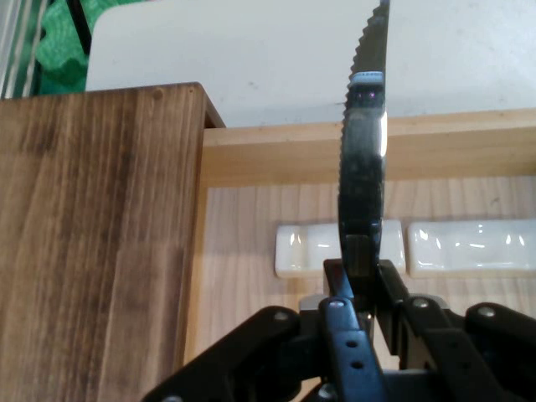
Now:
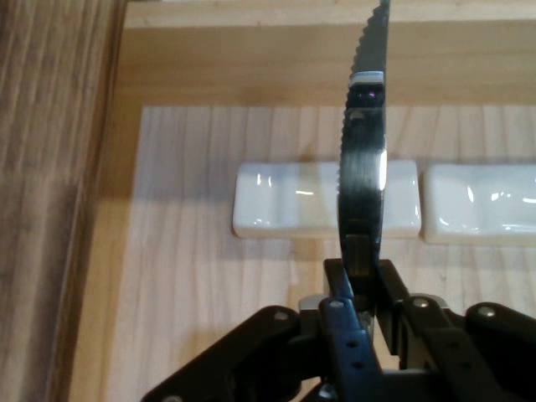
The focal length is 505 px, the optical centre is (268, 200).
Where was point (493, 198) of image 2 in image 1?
[457, 245]
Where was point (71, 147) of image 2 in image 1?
[178, 226]
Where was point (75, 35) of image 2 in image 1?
[176, 156]
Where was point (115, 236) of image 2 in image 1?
[192, 281]
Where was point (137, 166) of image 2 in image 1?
[205, 230]
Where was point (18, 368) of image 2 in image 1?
[154, 361]
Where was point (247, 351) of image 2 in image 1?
on the gripper
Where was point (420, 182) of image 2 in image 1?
[405, 234]
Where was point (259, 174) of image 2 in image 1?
[291, 233]
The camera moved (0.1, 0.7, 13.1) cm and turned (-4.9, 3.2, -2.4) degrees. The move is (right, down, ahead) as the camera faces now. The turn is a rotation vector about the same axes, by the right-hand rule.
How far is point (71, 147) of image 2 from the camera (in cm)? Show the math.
In image 1: (178, 226)
Lens distortion: small
Corrected for the turn = (178, 226) rotated by (4.9, -3.2, 2.4) degrees = (148, 178)
Disparity in x = 148 - 71 = 77 px
Pixels from centre = 148 - 268 = -120 px
Depth = (focal length × move right - pixels from centre × move ahead) / disparity = (505 × 0.1 - (-120) × 13.1) / 77 = (50.5 - (-1572)) / 77 = 1622.5 / 77 = 21.1 cm
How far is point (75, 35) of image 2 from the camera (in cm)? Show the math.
In image 1: (176, 156)
Lens distortion: small
Corrected for the turn = (176, 156) rotated by (4.9, -3.2, 2.4) degrees = (148, 107)
Disparity in x = 148 - 75 = 73 px
Pixels from centre = 148 - 268 = -120 px
Depth = (focal length × move right - pixels from centre × move ahead) / disparity = (505 × 0.1 - (-120) × 13.1) / 73 = (50.5 - (-1572)) / 73 = 1622.5 / 73 = 22.2 cm
